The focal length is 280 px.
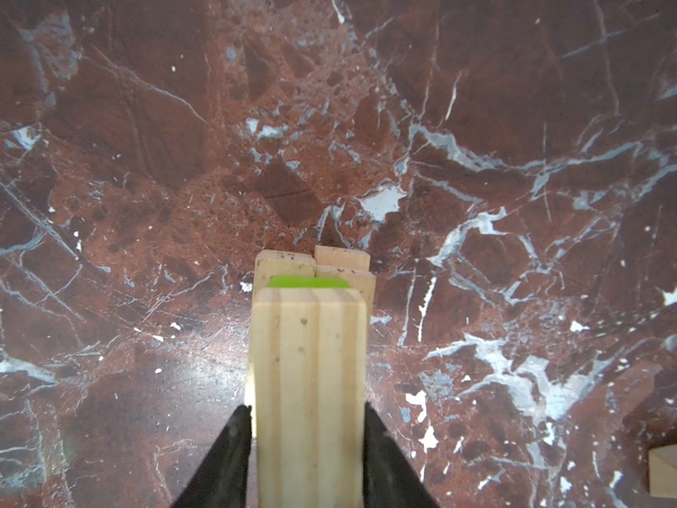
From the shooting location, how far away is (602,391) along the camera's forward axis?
174 millimetres

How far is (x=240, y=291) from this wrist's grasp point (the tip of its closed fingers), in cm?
6.9

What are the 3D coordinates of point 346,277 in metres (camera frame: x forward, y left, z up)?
(0.119, -0.002, -0.009)

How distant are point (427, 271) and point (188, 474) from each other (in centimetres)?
16.9

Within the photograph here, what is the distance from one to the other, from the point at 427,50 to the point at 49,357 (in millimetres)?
239

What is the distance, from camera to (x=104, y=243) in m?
0.129

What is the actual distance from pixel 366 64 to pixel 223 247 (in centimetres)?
10.6

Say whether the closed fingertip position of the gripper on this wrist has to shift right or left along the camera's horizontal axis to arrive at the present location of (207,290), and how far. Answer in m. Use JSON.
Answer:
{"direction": "left", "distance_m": 0.054}

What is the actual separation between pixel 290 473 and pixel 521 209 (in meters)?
0.149

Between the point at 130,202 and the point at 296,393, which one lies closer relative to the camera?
the point at 296,393

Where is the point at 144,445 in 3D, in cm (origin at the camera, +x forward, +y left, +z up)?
(14.6, 10.9, -10.0)

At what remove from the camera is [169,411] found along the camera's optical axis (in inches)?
5.70

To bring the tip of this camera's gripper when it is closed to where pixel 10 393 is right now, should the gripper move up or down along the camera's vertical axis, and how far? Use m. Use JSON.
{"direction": "down", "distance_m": 0.020}

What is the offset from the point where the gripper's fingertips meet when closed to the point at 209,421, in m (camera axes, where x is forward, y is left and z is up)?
(0.056, 0.057, -0.035)

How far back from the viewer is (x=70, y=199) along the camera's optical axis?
4.90 inches

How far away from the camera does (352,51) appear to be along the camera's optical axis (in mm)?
134

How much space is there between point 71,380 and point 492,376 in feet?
0.744

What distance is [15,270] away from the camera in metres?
0.125

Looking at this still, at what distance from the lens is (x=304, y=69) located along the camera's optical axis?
0.432 ft

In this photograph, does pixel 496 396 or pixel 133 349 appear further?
pixel 496 396

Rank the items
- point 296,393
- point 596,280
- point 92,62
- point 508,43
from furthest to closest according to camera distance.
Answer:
point 596,280
point 508,43
point 92,62
point 296,393

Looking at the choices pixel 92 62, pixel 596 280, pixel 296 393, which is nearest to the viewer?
pixel 296 393

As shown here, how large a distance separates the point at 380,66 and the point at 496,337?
13.9 centimetres

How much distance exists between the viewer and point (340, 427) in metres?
0.076

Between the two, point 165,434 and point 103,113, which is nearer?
point 103,113

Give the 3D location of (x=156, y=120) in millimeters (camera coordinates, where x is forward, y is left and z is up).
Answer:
(126, 86, 59)

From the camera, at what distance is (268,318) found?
0.070m
